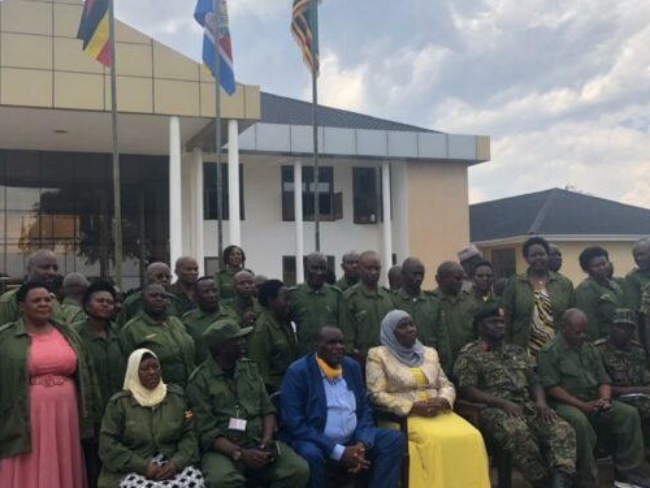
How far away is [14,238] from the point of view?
17877 millimetres

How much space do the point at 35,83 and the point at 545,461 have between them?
1171 cm

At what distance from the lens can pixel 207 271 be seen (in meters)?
19.0

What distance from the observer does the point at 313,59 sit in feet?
44.1

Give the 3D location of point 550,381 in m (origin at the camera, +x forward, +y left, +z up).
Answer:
(5.62, -1.77, -1.09)

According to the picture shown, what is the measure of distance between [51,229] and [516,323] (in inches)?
588

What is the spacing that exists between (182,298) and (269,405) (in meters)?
1.76

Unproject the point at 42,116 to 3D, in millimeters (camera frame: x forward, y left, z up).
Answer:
(14156, 5781, 2605)

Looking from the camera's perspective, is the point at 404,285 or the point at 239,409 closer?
the point at 239,409

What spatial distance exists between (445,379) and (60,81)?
427 inches

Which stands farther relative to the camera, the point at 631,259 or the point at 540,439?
the point at 631,259

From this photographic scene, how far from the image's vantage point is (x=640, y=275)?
22.0 feet

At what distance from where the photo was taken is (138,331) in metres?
4.79

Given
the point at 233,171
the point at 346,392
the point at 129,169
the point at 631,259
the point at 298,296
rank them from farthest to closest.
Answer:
the point at 631,259 → the point at 129,169 → the point at 233,171 → the point at 298,296 → the point at 346,392

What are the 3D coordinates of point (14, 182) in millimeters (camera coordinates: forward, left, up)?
(17708, 7942, 1565)

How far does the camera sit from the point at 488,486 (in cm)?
500

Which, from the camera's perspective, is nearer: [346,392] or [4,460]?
[4,460]

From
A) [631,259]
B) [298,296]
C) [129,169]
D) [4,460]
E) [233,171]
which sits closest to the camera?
[4,460]

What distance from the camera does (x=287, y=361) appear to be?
571cm

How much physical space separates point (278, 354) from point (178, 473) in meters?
1.58

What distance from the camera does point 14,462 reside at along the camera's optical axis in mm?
4020

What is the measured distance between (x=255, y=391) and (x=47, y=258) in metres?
1.71

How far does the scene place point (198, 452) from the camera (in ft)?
14.6
